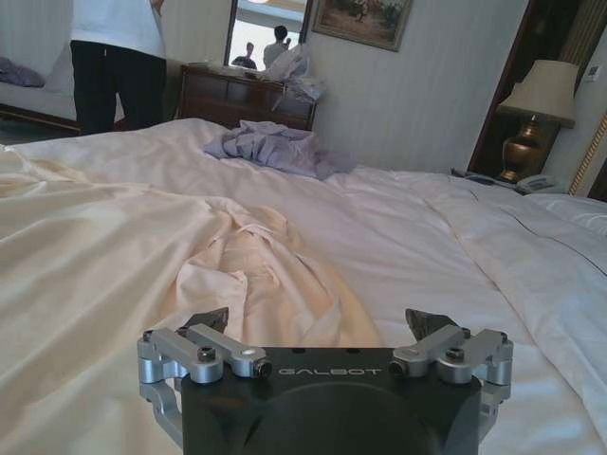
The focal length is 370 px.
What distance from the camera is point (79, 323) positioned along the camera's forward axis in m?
0.334

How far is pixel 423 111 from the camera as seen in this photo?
11.364 ft

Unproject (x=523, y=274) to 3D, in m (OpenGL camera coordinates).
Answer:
(0.373, -0.074, -0.613)

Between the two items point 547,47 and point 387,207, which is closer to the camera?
point 387,207

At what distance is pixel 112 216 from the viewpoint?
0.550m

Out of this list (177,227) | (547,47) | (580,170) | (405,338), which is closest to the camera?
(405,338)

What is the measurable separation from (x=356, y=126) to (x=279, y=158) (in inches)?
99.95

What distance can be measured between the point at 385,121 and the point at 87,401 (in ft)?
11.759

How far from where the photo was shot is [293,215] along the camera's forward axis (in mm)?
787

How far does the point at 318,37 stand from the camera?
3325 millimetres

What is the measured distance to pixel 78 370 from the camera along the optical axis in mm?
305

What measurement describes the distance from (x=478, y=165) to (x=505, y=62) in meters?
0.911

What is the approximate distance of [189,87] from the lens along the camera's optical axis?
3.087 metres

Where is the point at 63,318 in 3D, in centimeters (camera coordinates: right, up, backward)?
(-23.3, -8.7, -36.5)

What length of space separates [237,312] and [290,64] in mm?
2960

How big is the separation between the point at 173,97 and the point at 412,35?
7.036 ft

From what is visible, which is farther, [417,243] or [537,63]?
[537,63]

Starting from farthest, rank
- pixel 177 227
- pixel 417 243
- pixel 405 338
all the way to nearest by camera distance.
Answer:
pixel 417 243 → pixel 177 227 → pixel 405 338

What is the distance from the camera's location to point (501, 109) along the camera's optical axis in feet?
7.566

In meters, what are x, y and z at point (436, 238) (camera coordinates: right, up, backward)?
(0.307, -0.018, -0.828)

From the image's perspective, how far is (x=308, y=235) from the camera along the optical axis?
27.66 inches

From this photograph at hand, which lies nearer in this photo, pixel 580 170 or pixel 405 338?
pixel 405 338

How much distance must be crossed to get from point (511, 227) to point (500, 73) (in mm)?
3095
